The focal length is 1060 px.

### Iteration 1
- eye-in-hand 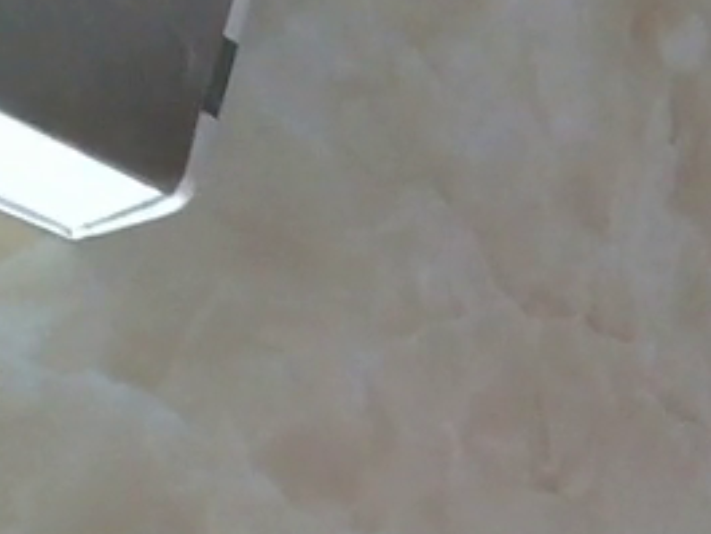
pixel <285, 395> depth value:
20.5 cm.
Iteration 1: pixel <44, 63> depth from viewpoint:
14.0 cm.

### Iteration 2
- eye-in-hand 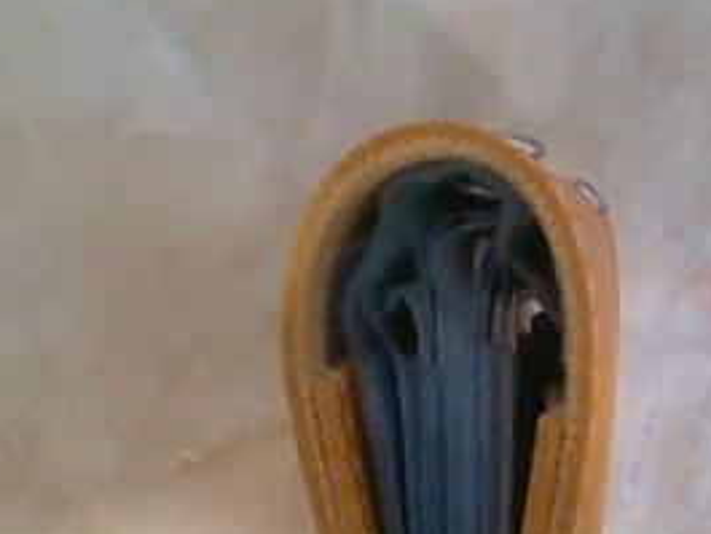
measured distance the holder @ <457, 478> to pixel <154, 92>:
6.0 cm.
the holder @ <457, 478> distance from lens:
7.2 cm.
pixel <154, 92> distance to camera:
11.5 cm.
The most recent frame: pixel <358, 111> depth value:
14.3 cm.
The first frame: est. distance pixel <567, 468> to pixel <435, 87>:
9.6 cm.
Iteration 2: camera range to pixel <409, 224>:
7.3 cm.
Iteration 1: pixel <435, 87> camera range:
23.9 cm.
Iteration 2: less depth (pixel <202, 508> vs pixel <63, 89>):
Pixel <63, 89>.
